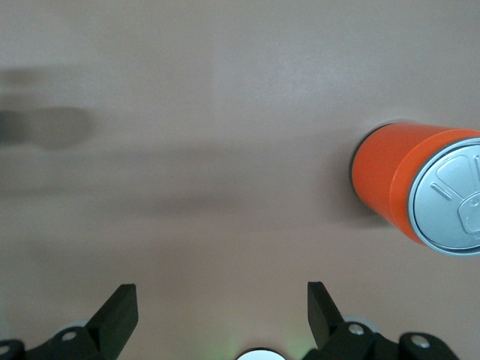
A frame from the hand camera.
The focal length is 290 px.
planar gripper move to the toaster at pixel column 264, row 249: no toaster visible
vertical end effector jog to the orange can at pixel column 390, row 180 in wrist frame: up: 0.031 metres
